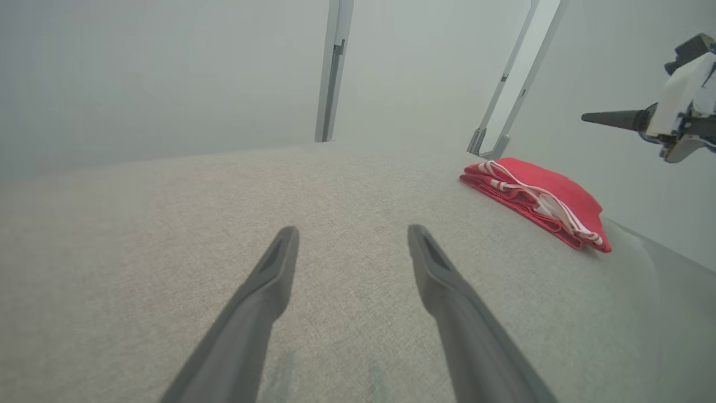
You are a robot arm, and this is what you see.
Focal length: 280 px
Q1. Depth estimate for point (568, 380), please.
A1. 18.3 centimeters

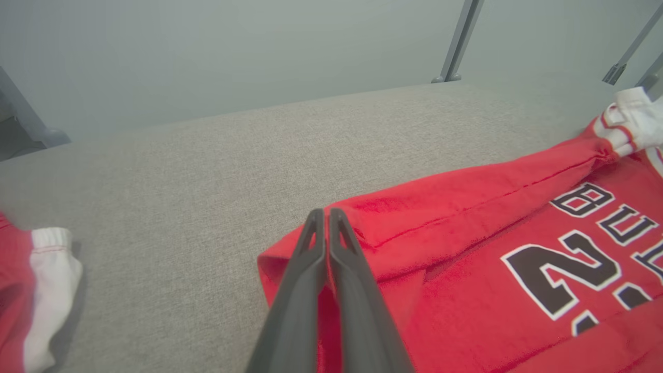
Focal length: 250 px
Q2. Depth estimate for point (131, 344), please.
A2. 12.6 centimeters

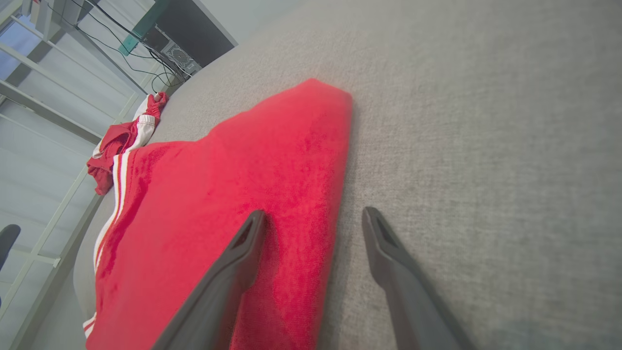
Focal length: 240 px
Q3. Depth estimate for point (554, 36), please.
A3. 8.5 centimeters

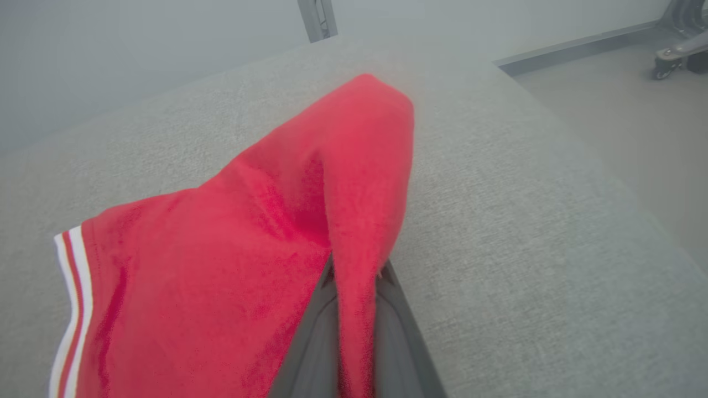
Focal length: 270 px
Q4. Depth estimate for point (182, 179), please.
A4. 21.6 centimeters

